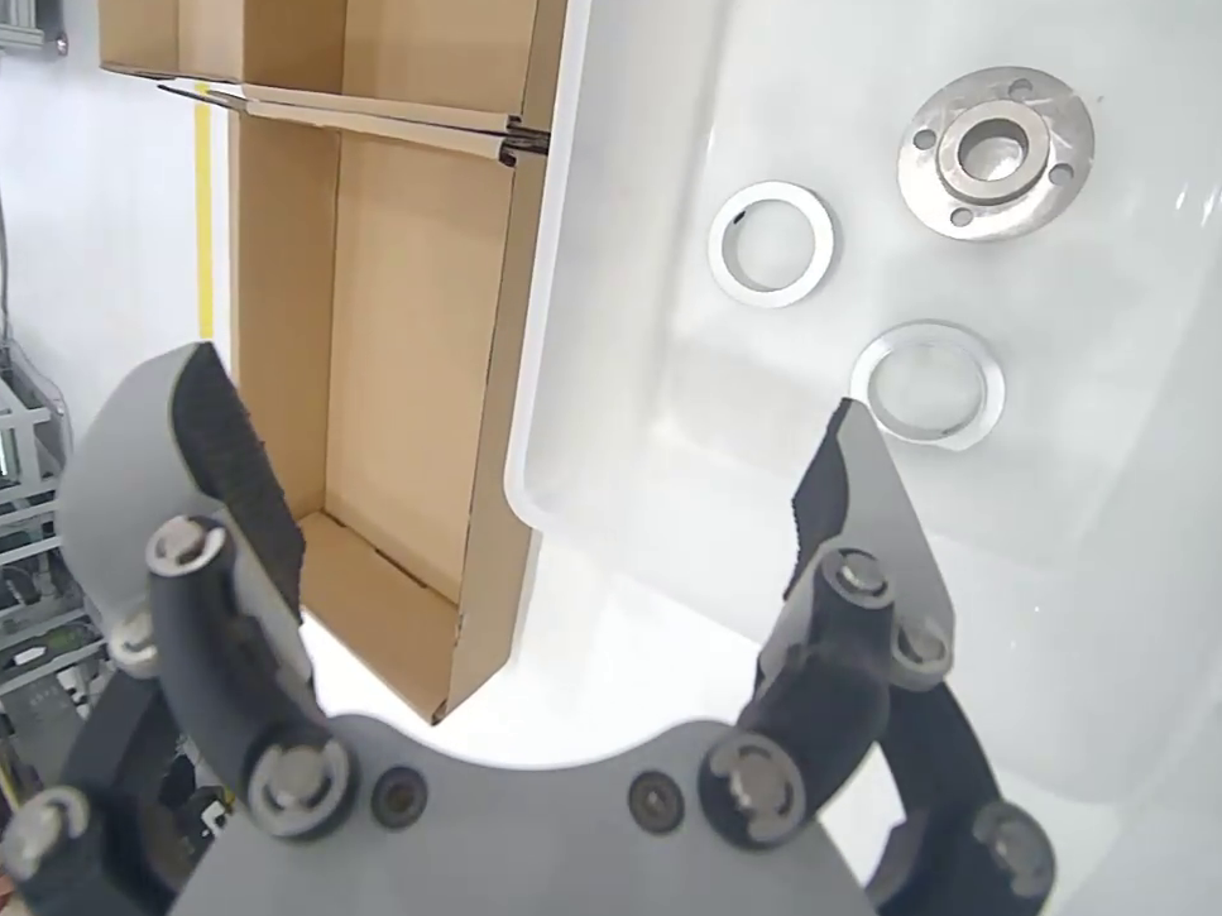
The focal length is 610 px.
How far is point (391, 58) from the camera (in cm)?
36.4
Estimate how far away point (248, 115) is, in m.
0.36
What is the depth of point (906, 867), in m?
0.06
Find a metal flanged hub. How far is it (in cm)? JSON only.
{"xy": [995, 153], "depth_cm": 18.6}
